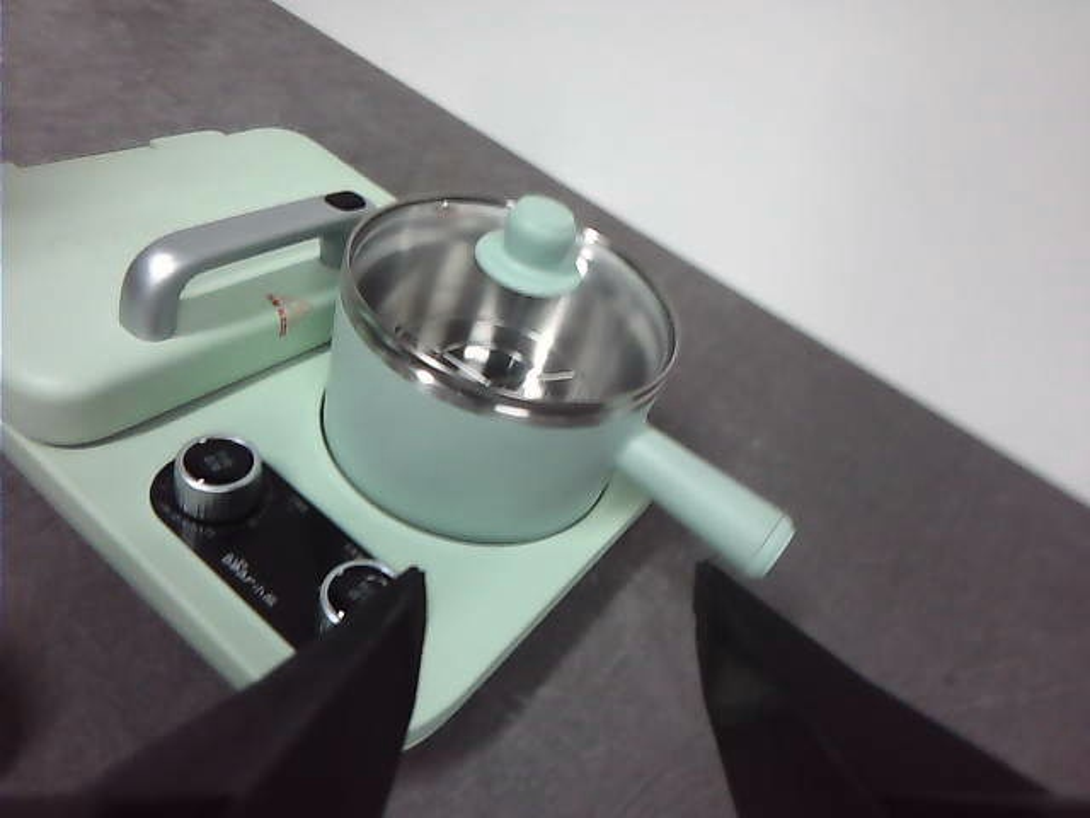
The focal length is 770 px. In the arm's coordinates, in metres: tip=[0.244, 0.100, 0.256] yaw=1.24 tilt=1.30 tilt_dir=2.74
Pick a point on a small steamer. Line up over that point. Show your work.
Small steamer: pixel (460, 454)
Going straight down, the gripper lands: below the image
Gap right in the image ≈ -0.012 m
Gap up in the image ≈ 0.160 m
Image right, in the arm's axes = (cos(yaw), sin(yaw)) = (cos(1.24), sin(1.24)) = (0.325, 0.946)
Image up, in the arm's axes = (-sin(yaw), cos(yaw)) = (-0.946, 0.325)
Move = gap right · image right + gap up · image up = -0.012 · (0.325, 0.946) + 0.160 · (-0.946, 0.325) = (-0.155, 0.041) m
Target = tip + move = (0.244, 0.100) + (-0.155, 0.041) = (0.089, 0.141) m
Distance to move = √((-0.155)² + 0.041²) = 0.160 m
Lined up before the move (within 0.02 m)? 0.160 ≥ 0.02, so no
